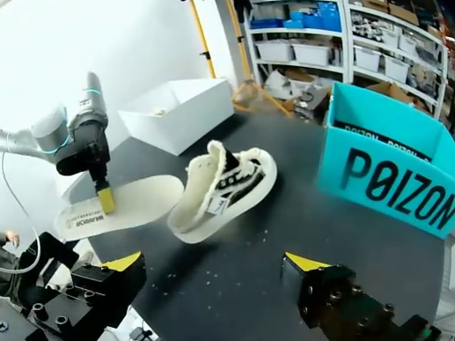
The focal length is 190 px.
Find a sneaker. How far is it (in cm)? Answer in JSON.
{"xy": [225, 189], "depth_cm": 32.2}
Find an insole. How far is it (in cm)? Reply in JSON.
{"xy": [130, 201], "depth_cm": 28.8}
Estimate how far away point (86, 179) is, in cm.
64.3
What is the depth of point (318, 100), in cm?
139.9
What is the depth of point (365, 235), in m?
0.26
